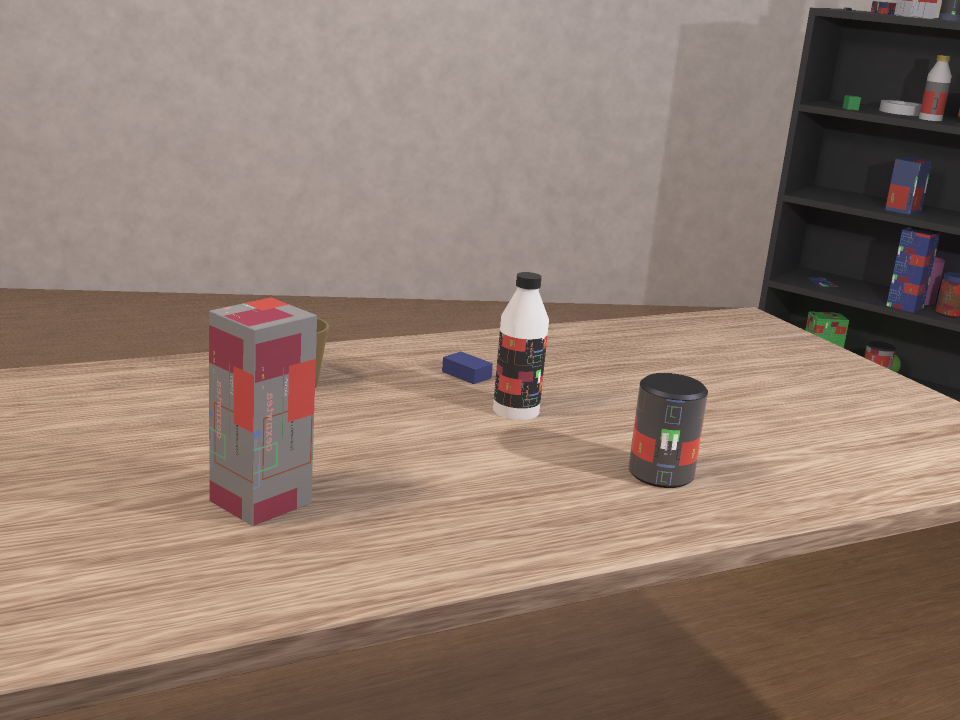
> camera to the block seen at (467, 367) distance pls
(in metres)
I'd estimate 1.48 meters.
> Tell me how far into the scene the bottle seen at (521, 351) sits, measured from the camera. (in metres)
Its depth is about 1.35 meters.
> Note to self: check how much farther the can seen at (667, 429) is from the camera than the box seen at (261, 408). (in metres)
Estimated 0.16 meters.
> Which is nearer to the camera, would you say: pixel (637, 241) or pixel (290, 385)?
Pixel (290, 385) is the nearer one.
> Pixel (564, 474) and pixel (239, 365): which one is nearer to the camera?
Pixel (239, 365), it seems.
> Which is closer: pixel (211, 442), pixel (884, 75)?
Pixel (211, 442) is nearer the lens.
